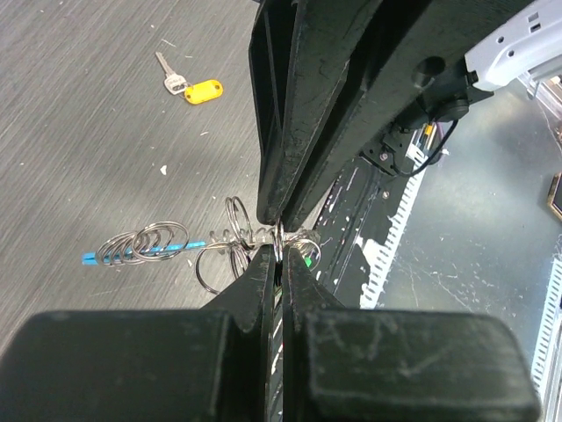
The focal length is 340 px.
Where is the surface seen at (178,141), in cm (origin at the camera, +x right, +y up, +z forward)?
(-11.7, 8.1, 39.3)

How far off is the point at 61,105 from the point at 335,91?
0.353 m

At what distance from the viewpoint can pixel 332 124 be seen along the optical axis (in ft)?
0.372

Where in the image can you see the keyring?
(238,249)

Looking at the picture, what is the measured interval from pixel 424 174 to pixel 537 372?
39.2 cm

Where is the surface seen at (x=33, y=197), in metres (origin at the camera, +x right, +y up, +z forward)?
(-0.240, 0.015, 0.330)

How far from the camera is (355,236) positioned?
468 millimetres

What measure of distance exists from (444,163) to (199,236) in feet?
1.337

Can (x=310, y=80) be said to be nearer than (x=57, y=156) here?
Yes

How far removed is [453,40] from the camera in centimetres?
8.7

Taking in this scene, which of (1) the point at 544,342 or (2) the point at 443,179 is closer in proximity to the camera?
(2) the point at 443,179

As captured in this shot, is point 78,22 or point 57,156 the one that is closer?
point 57,156

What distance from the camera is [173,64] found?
1.319 feet

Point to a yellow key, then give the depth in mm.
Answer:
(200, 90), 406 mm

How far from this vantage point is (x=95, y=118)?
0.361m

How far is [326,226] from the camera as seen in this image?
1.488 ft

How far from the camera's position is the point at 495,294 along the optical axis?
559 millimetres

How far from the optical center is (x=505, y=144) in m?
0.622

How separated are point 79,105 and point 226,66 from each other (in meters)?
0.174
